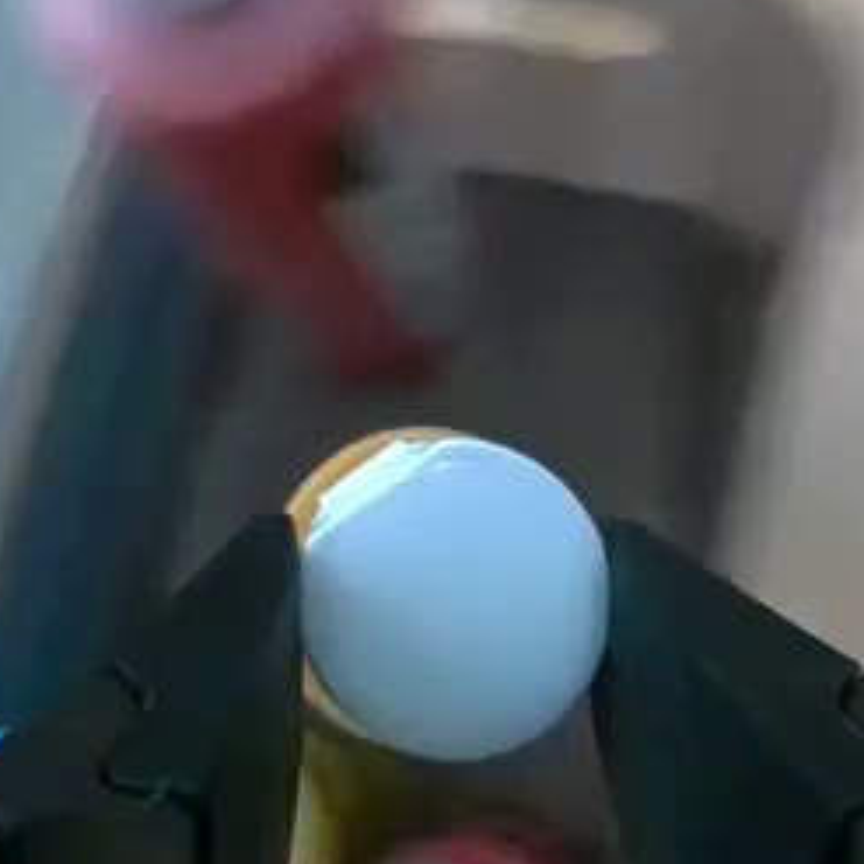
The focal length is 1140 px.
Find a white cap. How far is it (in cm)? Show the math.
Location: (452, 557)
Endpoints: (454, 438), (454, 757)
Size in pixels = 757 - 438 = 319 px
Physical size ≈ 2.6 cm
Depth = focal length * physical size / size in pixels = 1140 * 2.6 / 319 = 9.3 cm
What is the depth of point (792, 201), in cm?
26.7
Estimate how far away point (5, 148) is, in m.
1.305
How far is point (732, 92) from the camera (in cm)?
27.6
